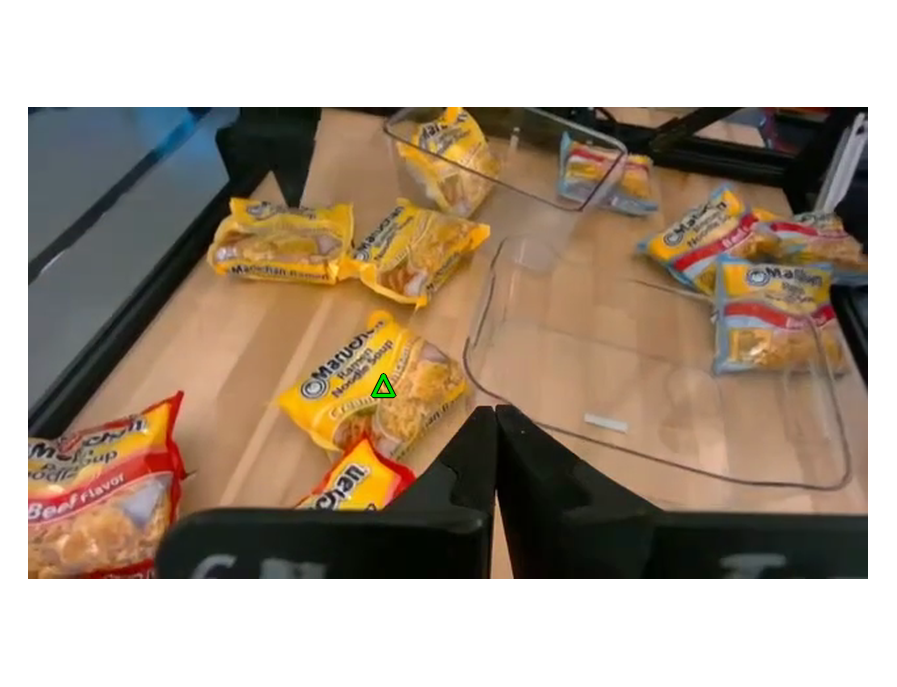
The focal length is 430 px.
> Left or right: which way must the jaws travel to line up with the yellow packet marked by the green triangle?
Left
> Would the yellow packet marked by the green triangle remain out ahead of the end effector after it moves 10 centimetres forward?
Yes
